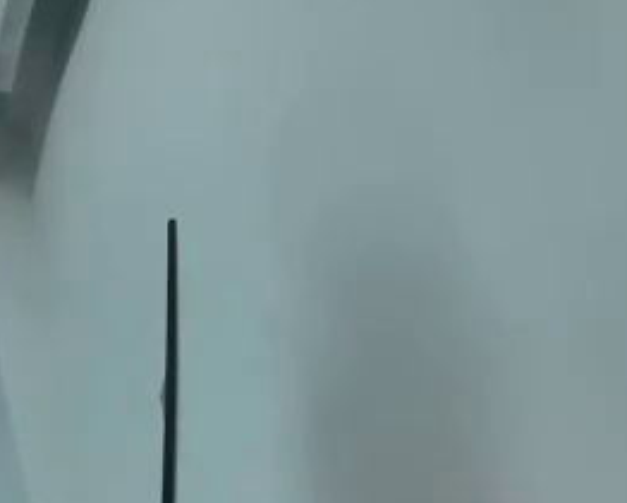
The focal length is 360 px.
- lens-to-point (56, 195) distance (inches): 48.3
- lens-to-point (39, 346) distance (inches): 45.1
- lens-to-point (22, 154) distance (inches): 65.1
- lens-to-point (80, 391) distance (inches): 38.2
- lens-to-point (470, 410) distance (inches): 14.7
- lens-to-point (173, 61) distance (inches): 29.5
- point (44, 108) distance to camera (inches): 60.9
